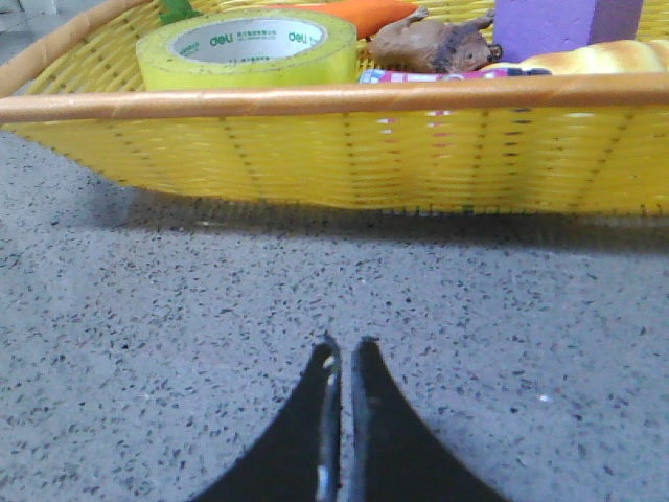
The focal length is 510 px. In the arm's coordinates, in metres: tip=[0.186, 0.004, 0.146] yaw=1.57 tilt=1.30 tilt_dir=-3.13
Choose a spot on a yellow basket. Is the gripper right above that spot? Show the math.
Yellow basket: pixel (539, 143)
Going straight down, the gripper lands at: (354, 476)
Gap right in the image ≈ 0.070 m
Gap up in the image ≈ 0.080 m
Image right, in the arm's axes = (cos(yaw), sin(yaw)) = (cos(1.57), sin(1.57)) = (0.001, 1.000)
Image up, in the arm's axes = (-sin(yaw), cos(yaw)) = (-1.000, 0.001)
Move = gap right × image right + gap up × image up = 0.070 × (0.001, 1.000) + 0.080 × (-1.000, 0.001) = (-0.080, 0.070) m
Goal = tip + move = (0.186, 0.004) + (-0.080, 0.070) = (0.106, 0.074) m
Distance to move = √((-0.080)² + 0.070²) = 0.106 m
Lined up (within 0.02 m)? 0.106 ≥ 0.02, so no
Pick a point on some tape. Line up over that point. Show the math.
Tape: pixel (254, 47)
Going straight down, the gripper lands at: (354, 476)
Gap right in the image ≈ -0.044 m
Gap up in the image ≈ 0.241 m
Image right, in the arm's axes = (cos(yaw), sin(yaw)) = (cos(1.57), sin(1.57)) = (0.001, 1.000)
Image up, in the arm's axes = (-sin(yaw), cos(yaw)) = (-1.000, 0.001)
Move = gap right × image right + gap up × image up = -0.044 × (0.001, 1.000) + 0.241 × (-1.000, 0.001) = (-0.241, -0.044) m
Goal = tip + move = (0.186, 0.004) + (-0.241, -0.044) = (-0.055, -0.040) m
Distance to move = √((-0.241)² + (-0.044)²) = 0.245 m
Lined up to begin with (within 0.02 m)? 0.245 ≥ 0.02, so no
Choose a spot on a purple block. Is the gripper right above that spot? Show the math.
Purple block: pixel (530, 26)
Going straight down, the gripper lands at: (354, 476)
Gap right in the image ≈ 0.121 m
Gap up in the image ≈ 0.243 m
Image right, in the arm's axes = (cos(yaw), sin(yaw)) = (cos(1.57), sin(1.57)) = (0.001, 1.000)
Image up, in the arm's axes = (-sin(yaw), cos(yaw)) = (-1.000, 0.001)
Move = gap right × image right + gap up × image up = 0.121 × (0.001, 1.000) + 0.243 × (-1.000, 0.001) = (-0.243, 0.121) m
Goal = tip + move = (0.186, 0.004) + (-0.243, 0.121) = (-0.057, 0.125) m
Distance to move = √((-0.243)² + 0.121²) = 0.271 m
Lined up (within 0.02 m)? 0.271 ≥ 0.02, so no
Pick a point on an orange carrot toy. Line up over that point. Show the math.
Orange carrot toy: pixel (370, 15)
Going straight down, the gripper lands at: (354, 476)
Gap right in the image ≈ 0.030 m
Gap up in the image ≈ 0.303 m
Image right, in the arm's axes = (cos(yaw), sin(yaw)) = (cos(1.57), sin(1.57)) = (0.001, 1.000)
Image up, in the arm's axes = (-sin(yaw), cos(yaw)) = (-1.000, 0.001)
Move = gap right × image right + gap up × image up = 0.030 × (0.001, 1.000) + 0.303 × (-1.000, 0.001) = (-0.303, 0.030) m
Goal = tip + move = (0.186, 0.004) + (-0.303, 0.030) = (-0.117, 0.034) m
Distance to move = √((-0.303)² + 0.030²) = 0.304 m
Lined up to begin with (within 0.02 m)? 0.304 ≥ 0.02, so no
